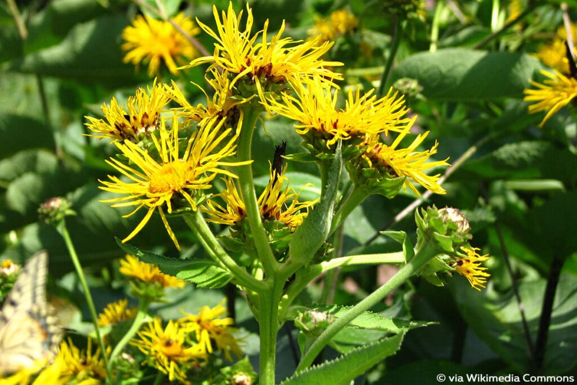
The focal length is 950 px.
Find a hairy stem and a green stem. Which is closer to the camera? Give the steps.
Hairy stem: pixel (87, 292), depth ≈ 55.8 cm
Green stem: pixel (250, 192), depth ≈ 44.9 cm
Compare the depths: 44.9 < 55.8
Closer to the camera: green stem
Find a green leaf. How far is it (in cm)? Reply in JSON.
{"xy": [469, 74], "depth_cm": 69.6}
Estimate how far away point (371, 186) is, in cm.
44.7
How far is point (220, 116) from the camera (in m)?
0.45
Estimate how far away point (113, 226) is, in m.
0.77
